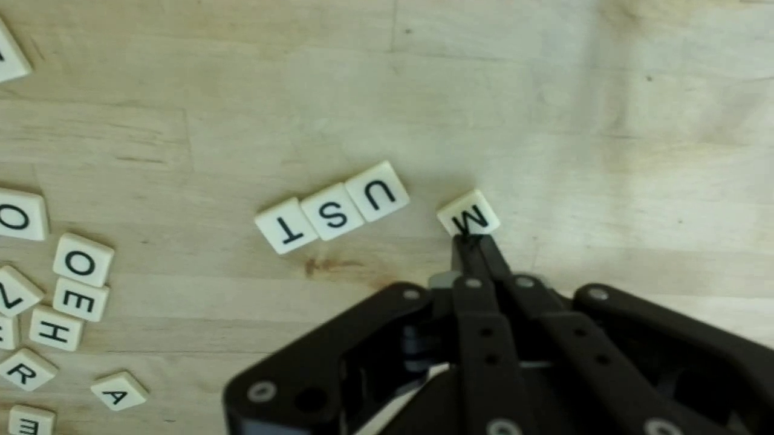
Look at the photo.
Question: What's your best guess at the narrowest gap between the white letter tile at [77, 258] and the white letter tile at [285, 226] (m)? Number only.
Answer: 0.058

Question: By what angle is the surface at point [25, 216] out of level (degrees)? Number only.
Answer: 1

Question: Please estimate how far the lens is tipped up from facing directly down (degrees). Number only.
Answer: 29

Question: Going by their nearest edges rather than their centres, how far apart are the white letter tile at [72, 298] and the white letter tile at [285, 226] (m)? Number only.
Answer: 0.071

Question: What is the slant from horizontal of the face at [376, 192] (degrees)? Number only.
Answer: 3

